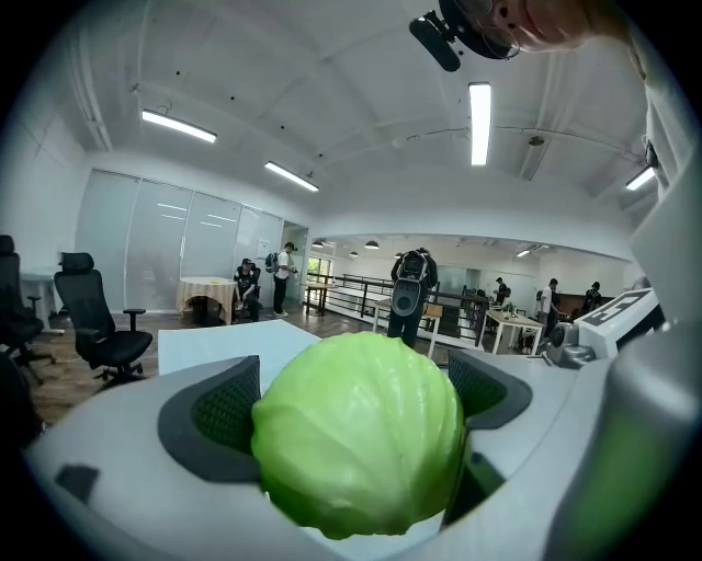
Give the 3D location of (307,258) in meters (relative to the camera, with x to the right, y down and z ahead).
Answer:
(-1.283, -0.548, 4.584)

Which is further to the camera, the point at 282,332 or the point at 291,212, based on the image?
the point at 291,212

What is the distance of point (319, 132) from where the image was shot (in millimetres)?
2390

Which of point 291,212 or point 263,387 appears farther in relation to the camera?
point 291,212

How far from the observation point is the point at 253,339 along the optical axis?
2.508 ft

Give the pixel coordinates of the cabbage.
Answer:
(360,432)

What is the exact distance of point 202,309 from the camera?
227.5 centimetres

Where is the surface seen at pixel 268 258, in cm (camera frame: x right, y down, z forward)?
(-186.6, -42.5, 340.5)

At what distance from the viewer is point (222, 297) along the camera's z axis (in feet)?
6.945

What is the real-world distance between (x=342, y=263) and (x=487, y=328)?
4730 millimetres

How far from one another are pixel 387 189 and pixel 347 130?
4.993ft

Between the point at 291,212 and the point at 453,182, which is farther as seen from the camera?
the point at 291,212

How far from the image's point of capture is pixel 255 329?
883 millimetres

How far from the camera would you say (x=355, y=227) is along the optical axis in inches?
153.69

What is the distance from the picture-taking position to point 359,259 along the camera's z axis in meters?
5.380

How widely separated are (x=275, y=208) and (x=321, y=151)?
167.8cm

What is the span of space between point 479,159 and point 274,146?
11.484ft

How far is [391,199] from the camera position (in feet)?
11.207
